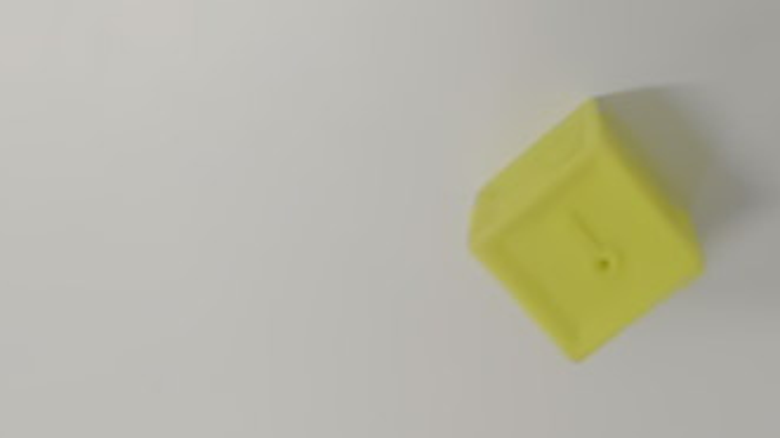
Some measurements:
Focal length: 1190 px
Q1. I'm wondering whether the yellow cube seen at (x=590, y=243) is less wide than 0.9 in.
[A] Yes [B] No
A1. B

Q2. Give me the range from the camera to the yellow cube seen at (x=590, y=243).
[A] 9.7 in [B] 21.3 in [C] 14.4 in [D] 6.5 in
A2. C

